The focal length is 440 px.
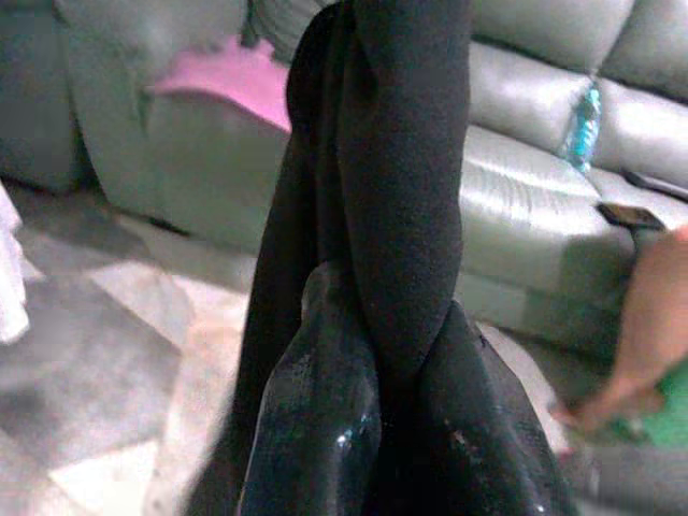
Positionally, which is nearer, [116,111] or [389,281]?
[389,281]

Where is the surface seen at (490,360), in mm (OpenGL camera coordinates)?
(21, -14, -62)

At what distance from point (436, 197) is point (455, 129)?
1.2cm

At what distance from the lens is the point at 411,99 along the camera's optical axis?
62mm

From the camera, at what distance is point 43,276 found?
0.966 m

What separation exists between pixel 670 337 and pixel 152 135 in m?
1.154

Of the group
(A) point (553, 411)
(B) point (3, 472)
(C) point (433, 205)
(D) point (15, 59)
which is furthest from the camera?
(A) point (553, 411)

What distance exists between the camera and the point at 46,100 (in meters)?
0.944

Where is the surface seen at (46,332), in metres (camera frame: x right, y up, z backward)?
(-0.617, -0.150, -0.886)

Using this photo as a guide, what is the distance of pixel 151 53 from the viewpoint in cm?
85.1

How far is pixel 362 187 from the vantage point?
6.5 cm

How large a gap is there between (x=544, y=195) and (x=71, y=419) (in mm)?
1117

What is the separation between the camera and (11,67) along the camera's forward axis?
906mm

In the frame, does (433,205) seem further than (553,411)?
No

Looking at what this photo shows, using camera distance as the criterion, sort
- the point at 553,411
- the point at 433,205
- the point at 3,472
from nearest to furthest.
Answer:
the point at 433,205, the point at 3,472, the point at 553,411

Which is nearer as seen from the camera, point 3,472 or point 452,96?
point 452,96

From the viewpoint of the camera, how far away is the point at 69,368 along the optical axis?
852mm

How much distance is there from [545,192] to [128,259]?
3.437 ft

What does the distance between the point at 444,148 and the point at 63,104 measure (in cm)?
114.3

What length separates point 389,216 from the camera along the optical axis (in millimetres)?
63

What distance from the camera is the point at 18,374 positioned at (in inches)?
32.24

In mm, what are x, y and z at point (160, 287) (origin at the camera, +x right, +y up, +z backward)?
(-448, -68, -1045)

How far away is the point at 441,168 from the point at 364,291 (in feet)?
0.071
